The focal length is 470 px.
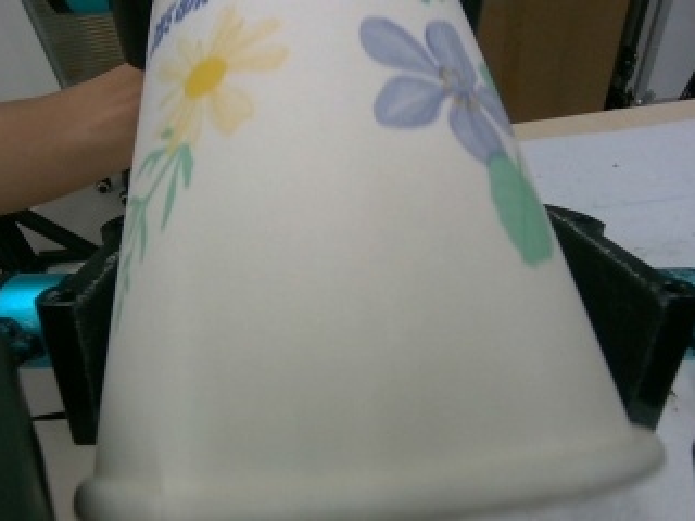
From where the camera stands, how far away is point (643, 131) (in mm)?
481

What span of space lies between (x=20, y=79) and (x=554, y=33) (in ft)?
7.764

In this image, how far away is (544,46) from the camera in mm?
1836

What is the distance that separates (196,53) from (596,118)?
1.892 ft

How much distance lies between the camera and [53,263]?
1512 millimetres

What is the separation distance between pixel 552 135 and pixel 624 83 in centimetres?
184.1

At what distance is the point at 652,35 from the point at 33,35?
2.575m

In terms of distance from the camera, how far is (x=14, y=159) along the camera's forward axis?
27.0cm

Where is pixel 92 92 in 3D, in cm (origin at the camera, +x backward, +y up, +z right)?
(-25.7, 9.6, -14.6)

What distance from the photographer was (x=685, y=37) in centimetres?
178.8

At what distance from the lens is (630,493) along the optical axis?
210 mm

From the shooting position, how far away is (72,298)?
0.065 metres

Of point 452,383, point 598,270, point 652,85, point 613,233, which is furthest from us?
point 652,85

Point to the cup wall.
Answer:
(357, 305)

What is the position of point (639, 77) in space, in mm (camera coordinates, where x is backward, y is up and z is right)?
(-1907, 708, 1119)

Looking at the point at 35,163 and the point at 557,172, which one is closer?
the point at 35,163

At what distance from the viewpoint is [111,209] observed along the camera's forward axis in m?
1.978

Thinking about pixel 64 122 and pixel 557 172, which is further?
pixel 557 172
